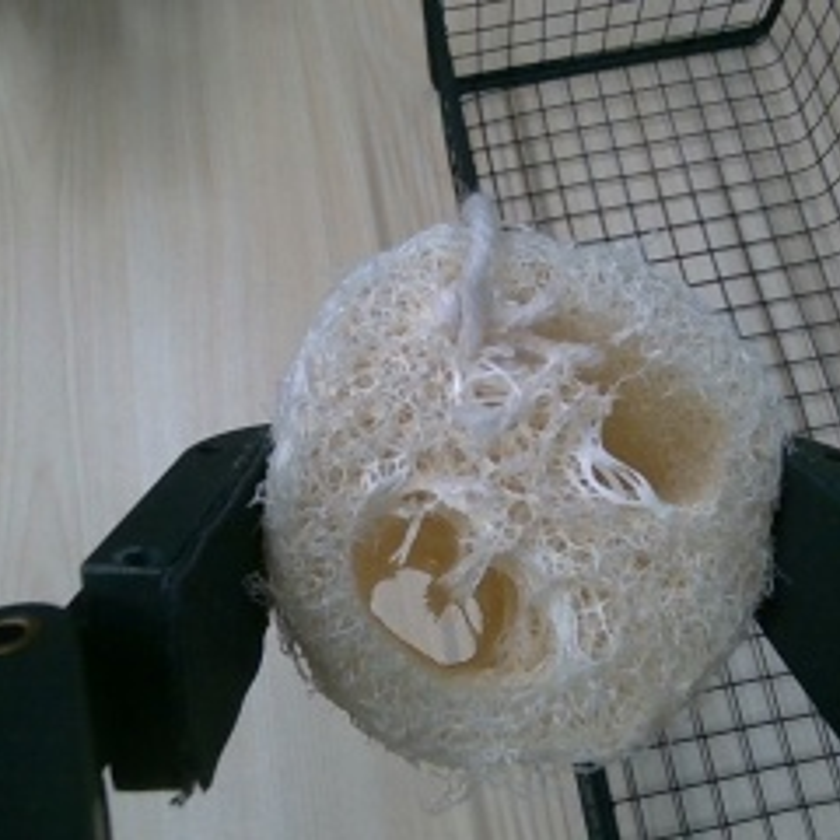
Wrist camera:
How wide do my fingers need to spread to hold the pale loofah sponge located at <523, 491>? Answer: approximately 2.0 inches
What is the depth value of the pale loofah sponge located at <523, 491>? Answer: approximately 2.8 inches
